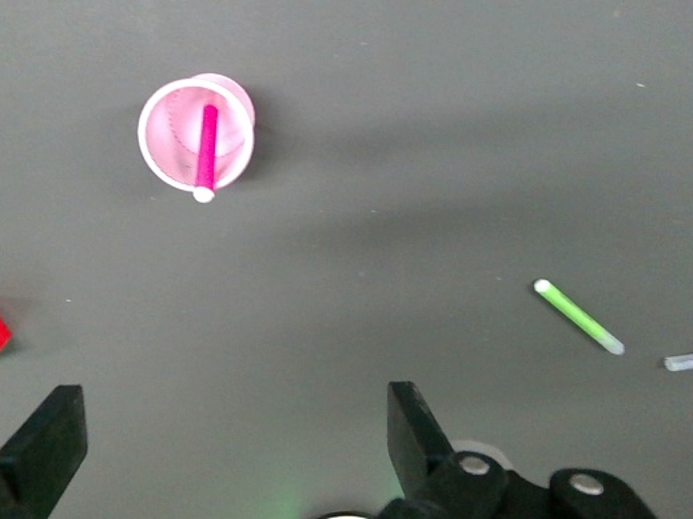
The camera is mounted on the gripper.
[request] Give me the side offset to the pink cup seen at column 174, row 130, measured from the fingertips.
A: 84 mm to the right
B: 84 mm to the left
[reply] B
[request] In this wrist-cam shot, should you move up or down to point straight at the pink cup seen at column 174, row 130?
A: up
B: down
[reply] A
